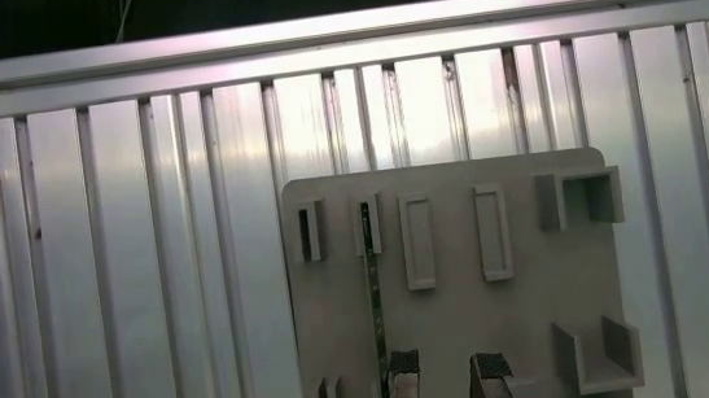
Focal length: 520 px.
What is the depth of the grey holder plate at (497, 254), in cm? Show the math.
True span ≈ 20.4 cm
Edges: (299, 340), (619, 301)
Span in the image = √((619 - 299)² + (340 - 301)²) = 322 px
Distance = focal length · true span / span in the image = 520 · 20.4 / 322 = 32.9 cm
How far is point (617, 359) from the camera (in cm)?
30.4
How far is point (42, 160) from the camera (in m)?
0.326
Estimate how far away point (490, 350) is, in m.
0.320
